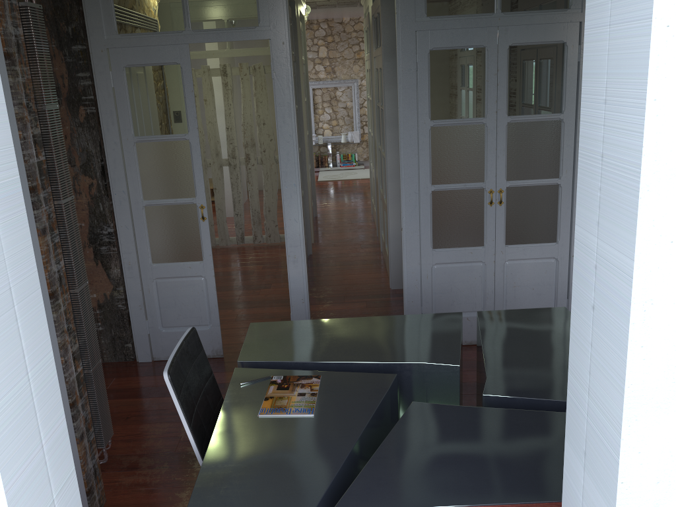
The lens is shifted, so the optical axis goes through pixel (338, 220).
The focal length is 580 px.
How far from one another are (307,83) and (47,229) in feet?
18.9

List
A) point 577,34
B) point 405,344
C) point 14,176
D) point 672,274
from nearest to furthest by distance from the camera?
point 14,176 → point 672,274 → point 405,344 → point 577,34

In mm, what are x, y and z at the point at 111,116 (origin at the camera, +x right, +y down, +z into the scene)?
(-1468, -677, 3795)

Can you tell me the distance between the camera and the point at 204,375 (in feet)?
8.24

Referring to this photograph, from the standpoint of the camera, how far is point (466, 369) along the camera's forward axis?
12.7ft

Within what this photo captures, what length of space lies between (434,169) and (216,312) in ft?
5.95

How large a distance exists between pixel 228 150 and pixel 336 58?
19.1 ft

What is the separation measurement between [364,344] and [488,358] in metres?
0.59

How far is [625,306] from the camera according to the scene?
846 mm

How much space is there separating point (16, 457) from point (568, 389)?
96 cm

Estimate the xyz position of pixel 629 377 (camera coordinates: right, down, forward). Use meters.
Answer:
(0.54, 0.29, 1.09)

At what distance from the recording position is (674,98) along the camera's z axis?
963 millimetres

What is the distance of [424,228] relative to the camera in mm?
3995

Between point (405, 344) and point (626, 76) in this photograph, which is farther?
point (405, 344)

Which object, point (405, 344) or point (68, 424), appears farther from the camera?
point (405, 344)

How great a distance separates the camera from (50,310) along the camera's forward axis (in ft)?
7.85

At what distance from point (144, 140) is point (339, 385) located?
2.23 metres

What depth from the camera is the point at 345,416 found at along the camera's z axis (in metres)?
2.27

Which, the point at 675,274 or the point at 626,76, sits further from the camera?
the point at 675,274

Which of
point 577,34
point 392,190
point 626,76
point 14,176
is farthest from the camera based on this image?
point 392,190

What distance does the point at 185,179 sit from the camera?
3924 mm

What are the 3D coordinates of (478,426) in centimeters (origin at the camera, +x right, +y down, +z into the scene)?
(52, 76, 216)

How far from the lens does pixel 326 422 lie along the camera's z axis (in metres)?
2.23
